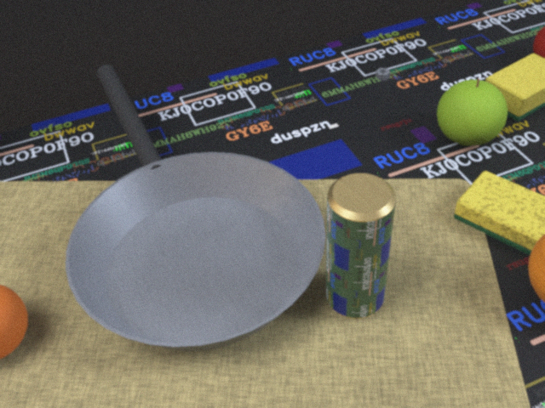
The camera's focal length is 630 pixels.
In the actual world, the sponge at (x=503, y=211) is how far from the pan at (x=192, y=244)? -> Roughly 12.2 inches in a straight line.
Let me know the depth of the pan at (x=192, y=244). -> Maybe 24.9 inches.
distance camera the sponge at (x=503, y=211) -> 24.1 inches, roughly.
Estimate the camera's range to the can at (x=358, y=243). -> About 19.2 inches.
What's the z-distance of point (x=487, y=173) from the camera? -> 25.6 inches or so.
